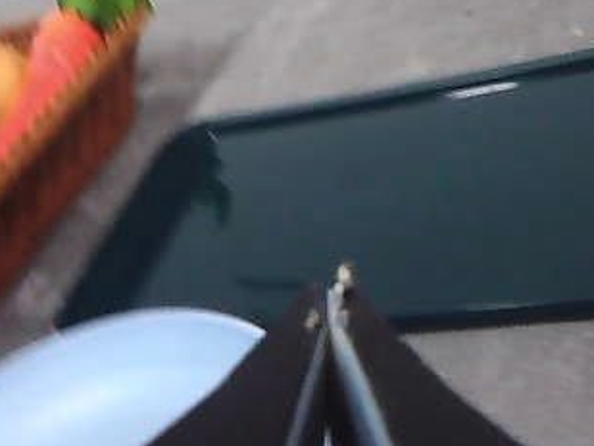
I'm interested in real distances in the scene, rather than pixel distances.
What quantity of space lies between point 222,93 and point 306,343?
0.425m

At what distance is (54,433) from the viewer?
0.338m

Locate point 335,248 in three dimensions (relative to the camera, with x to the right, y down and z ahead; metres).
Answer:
(0.016, 0.011, 0.360)

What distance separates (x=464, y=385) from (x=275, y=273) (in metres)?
0.105

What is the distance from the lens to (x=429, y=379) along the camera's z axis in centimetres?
10.1

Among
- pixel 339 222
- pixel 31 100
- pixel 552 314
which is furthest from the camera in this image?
pixel 31 100

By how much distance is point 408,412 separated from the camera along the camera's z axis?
0.093 m

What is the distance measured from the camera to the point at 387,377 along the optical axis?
0.101m

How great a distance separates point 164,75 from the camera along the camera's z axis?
0.576m

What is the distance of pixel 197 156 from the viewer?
0.468 m

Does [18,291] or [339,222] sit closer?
[339,222]

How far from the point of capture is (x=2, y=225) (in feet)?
1.353

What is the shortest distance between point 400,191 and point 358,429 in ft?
0.915

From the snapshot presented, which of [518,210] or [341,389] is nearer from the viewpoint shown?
[341,389]

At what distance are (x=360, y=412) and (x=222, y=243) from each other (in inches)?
11.86

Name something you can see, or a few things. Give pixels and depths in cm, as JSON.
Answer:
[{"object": "plate", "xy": [83, 404], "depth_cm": 33.9}]

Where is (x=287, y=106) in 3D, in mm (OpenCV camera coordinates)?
(-5, -64, 472)

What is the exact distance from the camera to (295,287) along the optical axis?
1.156 ft
